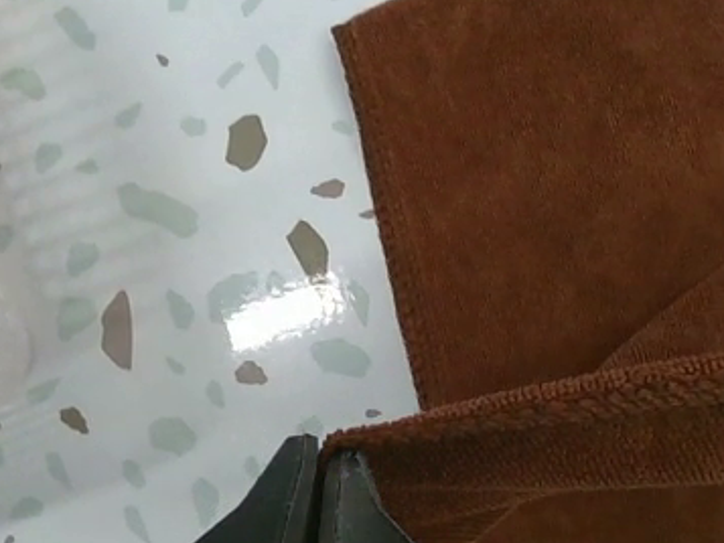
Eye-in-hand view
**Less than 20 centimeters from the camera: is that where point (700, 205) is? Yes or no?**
No.

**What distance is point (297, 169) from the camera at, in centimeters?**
Estimated at 27.1 centimeters.

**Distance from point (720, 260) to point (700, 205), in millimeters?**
That's roughly 18 millimeters.

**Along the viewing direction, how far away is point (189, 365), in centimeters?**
Its depth is about 27.4 centimeters.

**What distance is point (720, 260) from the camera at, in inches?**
Roughly 9.8 inches.

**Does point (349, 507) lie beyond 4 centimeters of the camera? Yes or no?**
Yes.

